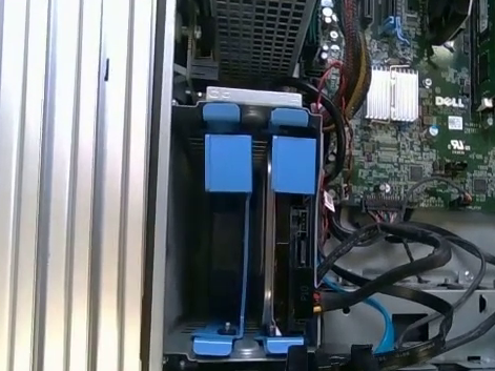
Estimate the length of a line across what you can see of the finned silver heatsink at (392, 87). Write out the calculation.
Real span ≈ 4.5 cm
Opposite edges: (392, 66), (392, 120)
Apparent span = 120 - 66 = 54 px
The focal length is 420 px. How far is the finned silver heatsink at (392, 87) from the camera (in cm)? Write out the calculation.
Distance from the camera = focal length × real span / apparent span = 420 × 4.5 / 54 = 35.0 cm
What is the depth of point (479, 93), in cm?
34.6
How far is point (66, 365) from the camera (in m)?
0.311
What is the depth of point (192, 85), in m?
0.206
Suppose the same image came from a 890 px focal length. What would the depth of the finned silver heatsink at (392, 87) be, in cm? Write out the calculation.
Distance from the camera = focal length × real span / apparent span = 890 × 4.5 / 54 = 74.2 cm
